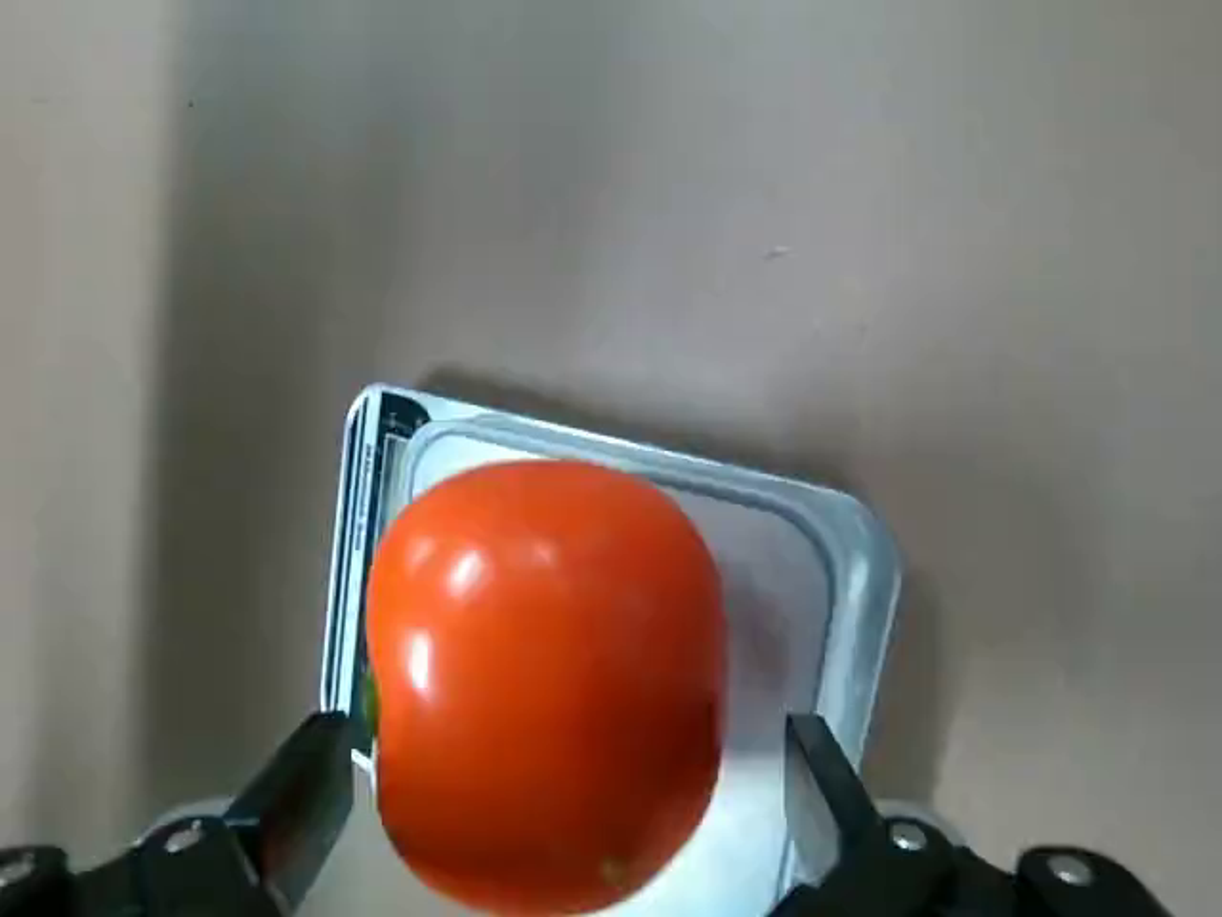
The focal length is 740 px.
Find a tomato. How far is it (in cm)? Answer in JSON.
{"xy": [545, 616], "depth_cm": 12.8}
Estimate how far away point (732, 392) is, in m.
0.21
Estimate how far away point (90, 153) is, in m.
0.42
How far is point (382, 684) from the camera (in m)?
0.14
